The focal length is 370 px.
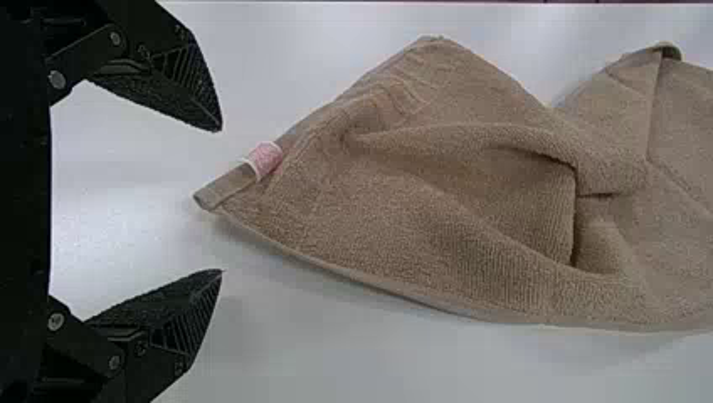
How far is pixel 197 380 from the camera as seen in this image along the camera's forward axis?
21.9 centimetres

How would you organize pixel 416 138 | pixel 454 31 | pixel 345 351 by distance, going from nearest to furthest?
pixel 345 351 < pixel 416 138 < pixel 454 31

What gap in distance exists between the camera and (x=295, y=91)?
359 mm

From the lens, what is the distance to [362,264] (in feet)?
0.87

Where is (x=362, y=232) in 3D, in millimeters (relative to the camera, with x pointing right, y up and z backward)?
(4, -25, -276)

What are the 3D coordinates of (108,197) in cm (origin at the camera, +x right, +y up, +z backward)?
(-18.6, 0.2, -27.0)

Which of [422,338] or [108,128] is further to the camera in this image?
[108,128]

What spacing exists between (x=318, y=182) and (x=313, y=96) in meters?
0.11

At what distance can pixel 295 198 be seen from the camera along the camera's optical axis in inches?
11.19

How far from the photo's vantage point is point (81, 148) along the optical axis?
0.957 feet

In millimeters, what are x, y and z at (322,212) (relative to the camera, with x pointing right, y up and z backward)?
(-27, -10, -284)

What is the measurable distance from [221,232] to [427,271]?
15.7 cm

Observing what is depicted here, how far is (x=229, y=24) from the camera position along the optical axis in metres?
0.40

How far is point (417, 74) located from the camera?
37.2 centimetres

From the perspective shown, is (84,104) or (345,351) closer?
(345,351)

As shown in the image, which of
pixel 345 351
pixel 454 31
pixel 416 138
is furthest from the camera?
pixel 454 31

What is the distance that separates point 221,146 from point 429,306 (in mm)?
217

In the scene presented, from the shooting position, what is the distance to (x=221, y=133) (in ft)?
1.06

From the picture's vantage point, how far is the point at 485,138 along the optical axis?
0.980 feet

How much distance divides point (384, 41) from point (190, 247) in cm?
31.0

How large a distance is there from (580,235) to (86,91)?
44.7 centimetres

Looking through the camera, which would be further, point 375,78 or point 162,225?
point 375,78

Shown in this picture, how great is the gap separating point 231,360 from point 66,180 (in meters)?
0.19
